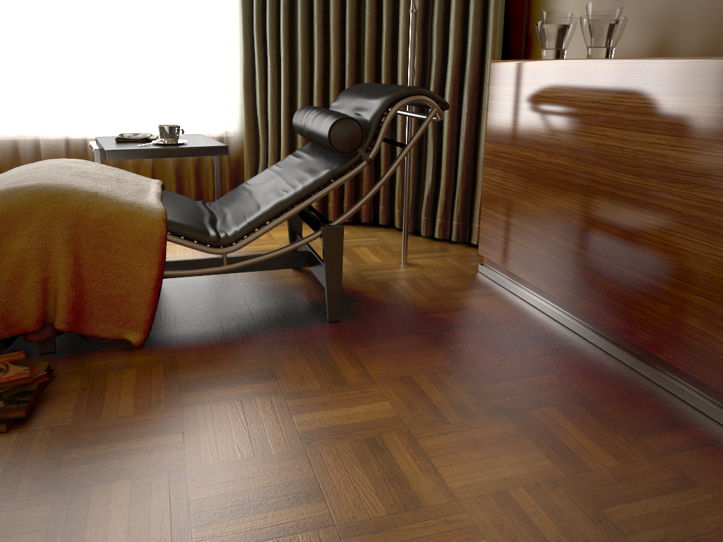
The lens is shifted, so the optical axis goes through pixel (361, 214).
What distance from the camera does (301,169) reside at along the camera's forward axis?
7.46 feet

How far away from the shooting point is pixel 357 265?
9.14 feet

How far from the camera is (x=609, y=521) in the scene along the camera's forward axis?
1215mm

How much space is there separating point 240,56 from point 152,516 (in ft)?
9.49

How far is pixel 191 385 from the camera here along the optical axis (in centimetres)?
170

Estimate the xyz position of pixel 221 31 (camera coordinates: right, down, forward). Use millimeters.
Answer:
(-809, -1060, 3601)

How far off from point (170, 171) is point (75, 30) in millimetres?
900

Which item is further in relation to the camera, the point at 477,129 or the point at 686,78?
the point at 477,129

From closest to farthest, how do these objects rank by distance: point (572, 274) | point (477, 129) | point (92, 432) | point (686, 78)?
point (92, 432) < point (686, 78) < point (572, 274) < point (477, 129)

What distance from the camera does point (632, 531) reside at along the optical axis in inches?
46.9

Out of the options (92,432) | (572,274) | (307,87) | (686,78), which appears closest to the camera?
(92,432)

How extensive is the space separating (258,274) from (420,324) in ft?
2.68

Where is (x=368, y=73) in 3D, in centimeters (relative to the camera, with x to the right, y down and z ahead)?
(4, -74, 327)

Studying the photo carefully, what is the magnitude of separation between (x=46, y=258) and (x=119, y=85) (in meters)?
1.95

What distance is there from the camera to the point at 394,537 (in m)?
1.16

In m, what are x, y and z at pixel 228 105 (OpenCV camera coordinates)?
(-0.78, -0.64, 3.66)

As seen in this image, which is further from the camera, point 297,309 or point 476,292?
point 476,292

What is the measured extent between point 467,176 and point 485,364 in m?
1.35

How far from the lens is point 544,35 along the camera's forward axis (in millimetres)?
2331

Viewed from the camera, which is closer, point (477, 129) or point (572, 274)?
point (572, 274)

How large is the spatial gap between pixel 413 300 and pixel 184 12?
7.16 feet

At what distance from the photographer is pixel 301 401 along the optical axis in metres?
1.63

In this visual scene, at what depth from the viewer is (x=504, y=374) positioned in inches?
70.9
